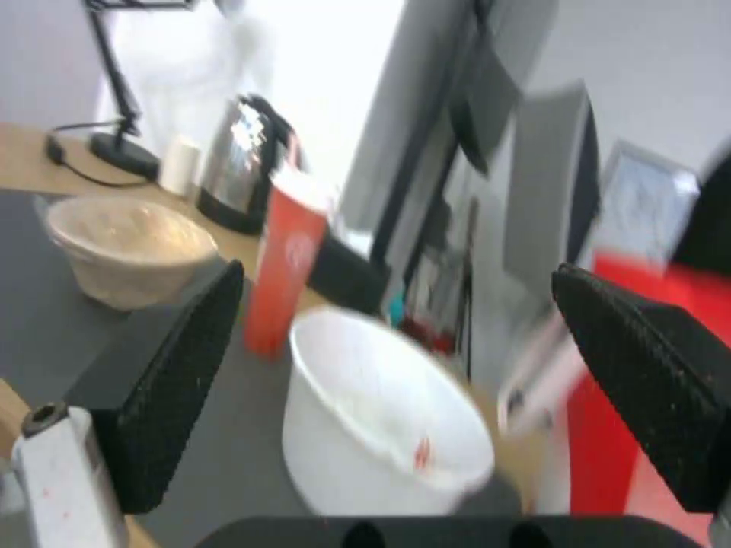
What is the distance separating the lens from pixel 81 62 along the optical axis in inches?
42.16

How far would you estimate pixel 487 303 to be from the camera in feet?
10.722

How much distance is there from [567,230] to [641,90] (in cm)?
145.2

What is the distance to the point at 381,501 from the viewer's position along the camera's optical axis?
0.309 metres

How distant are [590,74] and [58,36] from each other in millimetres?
2875

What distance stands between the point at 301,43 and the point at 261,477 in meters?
0.807

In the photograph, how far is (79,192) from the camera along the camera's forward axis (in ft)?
2.057

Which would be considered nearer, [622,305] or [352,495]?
[622,305]

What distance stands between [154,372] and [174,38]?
1198 millimetres

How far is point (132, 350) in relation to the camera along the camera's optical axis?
0.259 feet

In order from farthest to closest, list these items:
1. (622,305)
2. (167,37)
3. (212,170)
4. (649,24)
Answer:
(649,24) → (167,37) → (212,170) → (622,305)

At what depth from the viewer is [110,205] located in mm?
476

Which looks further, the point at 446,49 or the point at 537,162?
the point at 537,162

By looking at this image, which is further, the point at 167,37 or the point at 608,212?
the point at 608,212

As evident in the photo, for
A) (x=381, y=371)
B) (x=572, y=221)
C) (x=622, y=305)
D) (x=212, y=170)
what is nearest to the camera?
(x=622, y=305)

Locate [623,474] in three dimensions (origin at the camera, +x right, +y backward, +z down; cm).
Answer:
(18.8, -27.0, 11.3)

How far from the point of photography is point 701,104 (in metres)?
2.320

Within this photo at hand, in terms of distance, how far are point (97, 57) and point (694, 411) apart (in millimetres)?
1432

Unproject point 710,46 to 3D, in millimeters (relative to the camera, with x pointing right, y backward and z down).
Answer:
(2125, -2289, -1044)

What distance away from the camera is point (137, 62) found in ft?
3.575

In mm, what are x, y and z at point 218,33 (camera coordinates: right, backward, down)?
(-401, -991, -480)

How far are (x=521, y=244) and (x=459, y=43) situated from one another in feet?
3.983

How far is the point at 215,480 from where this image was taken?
317 mm
